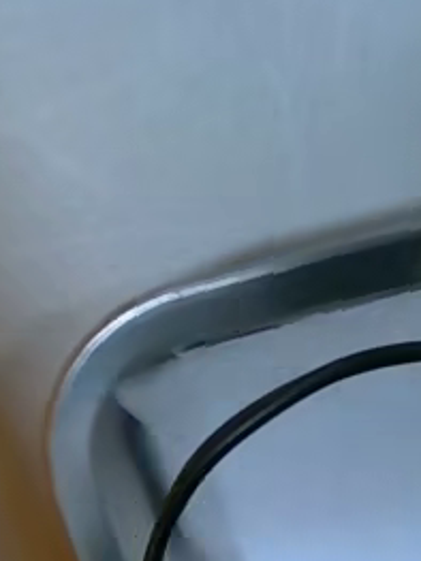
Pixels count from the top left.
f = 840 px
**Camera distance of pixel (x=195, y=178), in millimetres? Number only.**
183

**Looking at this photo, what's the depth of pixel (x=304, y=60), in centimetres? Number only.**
17.5

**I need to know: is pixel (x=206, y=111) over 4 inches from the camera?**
yes

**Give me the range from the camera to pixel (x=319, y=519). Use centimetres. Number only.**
20.2

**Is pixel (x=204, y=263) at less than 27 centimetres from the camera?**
yes

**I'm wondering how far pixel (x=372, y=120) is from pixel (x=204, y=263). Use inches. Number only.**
1.9

